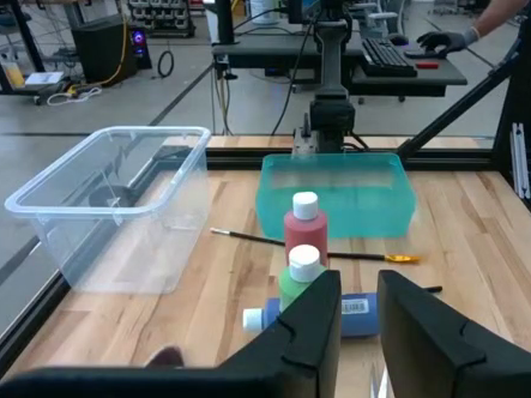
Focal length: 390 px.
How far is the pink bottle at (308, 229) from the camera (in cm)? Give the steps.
Actual span: about 4.6 cm
Edges: (284, 230), (326, 229)
Apparent span = sqrt((326 - 284)^2 + (230 - 229)^2) = 42 px
Depth = focal length * actual span / apparent span = 390 * 4.6 / 42 = 42.7 cm
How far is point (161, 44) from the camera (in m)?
5.40
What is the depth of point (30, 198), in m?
0.47
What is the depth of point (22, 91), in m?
3.66
